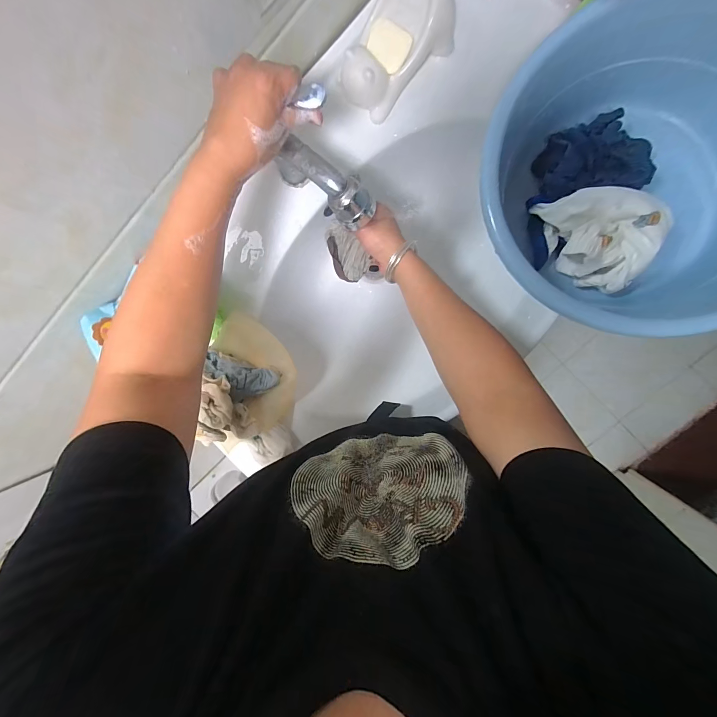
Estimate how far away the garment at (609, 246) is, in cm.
40.3
